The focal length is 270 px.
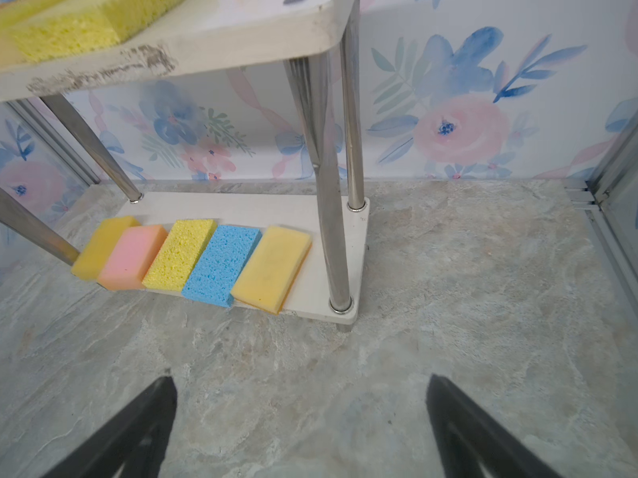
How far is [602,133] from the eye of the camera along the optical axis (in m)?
0.45

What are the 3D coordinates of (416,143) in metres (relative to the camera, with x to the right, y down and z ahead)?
(0.180, -0.167, 0.516)

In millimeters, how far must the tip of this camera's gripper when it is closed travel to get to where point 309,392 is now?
284

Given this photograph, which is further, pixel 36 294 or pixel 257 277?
pixel 36 294

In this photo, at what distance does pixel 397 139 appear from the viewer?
515 millimetres

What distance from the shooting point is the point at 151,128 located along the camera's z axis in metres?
0.60

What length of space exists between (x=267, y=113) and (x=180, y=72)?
423mm

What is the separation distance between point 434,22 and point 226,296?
454 millimetres

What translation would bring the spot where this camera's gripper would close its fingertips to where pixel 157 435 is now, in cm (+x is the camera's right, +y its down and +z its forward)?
(-4.2, 0.6, -1.5)

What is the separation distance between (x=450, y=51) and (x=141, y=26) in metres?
0.41

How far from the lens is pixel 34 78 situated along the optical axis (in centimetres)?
14.9

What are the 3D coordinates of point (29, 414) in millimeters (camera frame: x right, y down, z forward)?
(-437, 249, 372)

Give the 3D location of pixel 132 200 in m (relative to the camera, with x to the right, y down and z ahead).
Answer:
(-0.392, -0.074, 0.535)

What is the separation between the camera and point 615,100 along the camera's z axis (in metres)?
0.41

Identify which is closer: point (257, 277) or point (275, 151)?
point (257, 277)

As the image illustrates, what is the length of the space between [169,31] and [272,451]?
14.94 inches

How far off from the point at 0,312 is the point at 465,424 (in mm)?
818

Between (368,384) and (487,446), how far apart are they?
0.30 meters

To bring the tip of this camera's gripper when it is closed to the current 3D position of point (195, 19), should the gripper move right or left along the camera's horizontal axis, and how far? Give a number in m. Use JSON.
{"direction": "left", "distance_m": 0.056}

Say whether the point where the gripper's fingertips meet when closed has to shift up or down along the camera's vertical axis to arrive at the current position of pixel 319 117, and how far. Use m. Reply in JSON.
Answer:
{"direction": "up", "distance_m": 0.114}

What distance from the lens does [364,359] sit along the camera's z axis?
358 mm

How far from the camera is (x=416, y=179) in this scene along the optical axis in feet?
1.86

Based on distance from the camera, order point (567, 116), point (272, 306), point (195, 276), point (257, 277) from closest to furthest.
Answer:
point (272, 306), point (257, 277), point (195, 276), point (567, 116)

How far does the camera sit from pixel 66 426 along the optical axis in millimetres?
356

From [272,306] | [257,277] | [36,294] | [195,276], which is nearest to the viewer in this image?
[272,306]

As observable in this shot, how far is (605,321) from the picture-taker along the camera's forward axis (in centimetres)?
34.9
